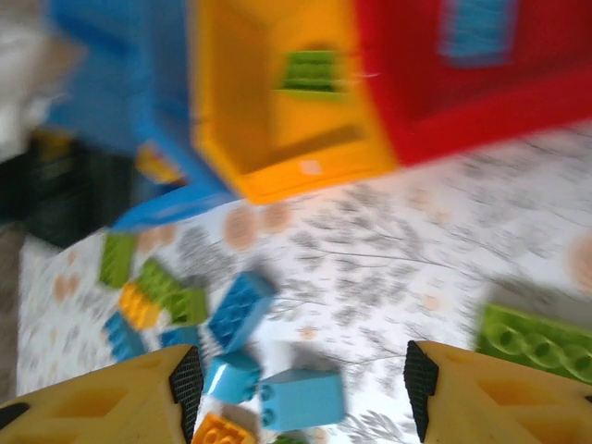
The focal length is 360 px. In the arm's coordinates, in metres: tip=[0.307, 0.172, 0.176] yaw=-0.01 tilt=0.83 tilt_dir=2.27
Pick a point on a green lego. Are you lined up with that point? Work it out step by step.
Green lego: pixel (310, 72)
Where the gripper would land if it went straight down: (450, 310)
Gap right in the picture: about -0.079 m
Gap up in the picture: about 0.173 m
Picture right, in the arm's axes = (cos(yaw), sin(yaw)) = (cos(-0.01), sin(-0.01)) = (1.000, -0.010)
Picture up, in the arm's axes = (-sin(yaw), cos(yaw)) = (0.010, 1.000)
Move = gap right * picture right + gap up * picture up = -0.079 * (1.000, -0.010) + 0.173 * (0.010, 1.000) = (-0.077, 0.174) m
Goal = tip + move = (0.307, 0.172) + (-0.077, 0.174) = (0.230, 0.346) m
Distance to move = sqrt((-0.077)^2 + 0.174^2) = 0.190 m
Lined up (within 0.02 m)? 0.190 >= 0.02, so no
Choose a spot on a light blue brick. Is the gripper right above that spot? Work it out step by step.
Light blue brick: pixel (301, 398)
Where the gripper would land if it went straight down: (450, 310)
Gap right in the picture: about -0.095 m
Gap up in the picture: about -0.060 m
Picture right, in the arm's axes = (cos(yaw), sin(yaw)) = (cos(-0.01), sin(-0.01)) = (1.000, -0.010)
Picture up, in the arm's axes = (-sin(yaw), cos(yaw)) = (0.010, 1.000)
Move = gap right * picture right + gap up * picture up = -0.095 * (1.000, -0.010) + (-0.060) * (0.010, 1.000) = (-0.096, -0.059) m
Goal = tip + move = (0.307, 0.172) + (-0.096, -0.059) = (0.211, 0.113) m
Distance to move = sqrt((-0.096)^2 + (-0.059)^2) = 0.113 m
Lined up (within 0.02 m)? 0.113 >= 0.02, so no
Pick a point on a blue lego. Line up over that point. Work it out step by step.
Blue lego: pixel (476, 29)
Where the gripper would land if it went straight down: (450, 310)
Gap right in the picture: about 0.033 m
Gap up in the picture: about 0.161 m
Picture right, in the arm's axes = (cos(yaw), sin(yaw)) = (cos(-0.01), sin(-0.01)) = (1.000, -0.010)
Picture up, in the arm's axes = (-sin(yaw), cos(yaw)) = (0.010, 1.000)
Move = gap right * picture right + gap up * picture up = 0.033 * (1.000, -0.010) + 0.161 * (0.010, 1.000) = (0.035, 0.161) m
Goal = tip + move = (0.307, 0.172) + (0.035, 0.161) = (0.342, 0.333) m
Distance to move = sqrt(0.035^2 + 0.161^2) = 0.165 m
Lined up before moving (within 0.02 m)? 0.165 >= 0.02, so no
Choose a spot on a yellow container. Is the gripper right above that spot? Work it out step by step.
Yellow container: pixel (240, 120)
Where the gripper would land if it went straight down: (450, 310)
Gap right in the picture: about -0.126 m
Gap up in the picture: about 0.139 m
Picture right, in the arm's axes = (cos(yaw), sin(yaw)) = (cos(-0.01), sin(-0.01)) = (1.000, -0.010)
Picture up, in the arm's axes = (-sin(yaw), cos(yaw)) = (0.010, 1.000)
Move = gap right * picture right + gap up * picture up = -0.126 * (1.000, -0.010) + 0.139 * (0.010, 1.000) = (-0.125, 0.140) m
Goal = tip + move = (0.307, 0.172) + (-0.125, 0.140) = (0.182, 0.312) m
Distance to move = sqrt((-0.125)^2 + 0.140^2) = 0.188 m
Lined up (within 0.02 m)? 0.188 >= 0.02, so no
